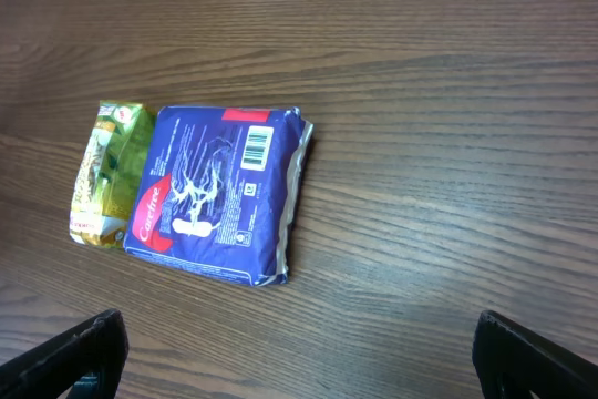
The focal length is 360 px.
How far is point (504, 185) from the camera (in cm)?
25.3
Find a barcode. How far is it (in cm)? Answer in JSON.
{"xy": [258, 143], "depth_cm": 25.8}
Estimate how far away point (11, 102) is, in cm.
45.1
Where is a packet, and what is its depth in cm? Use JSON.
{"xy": [218, 190], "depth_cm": 25.7}
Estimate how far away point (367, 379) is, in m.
0.254
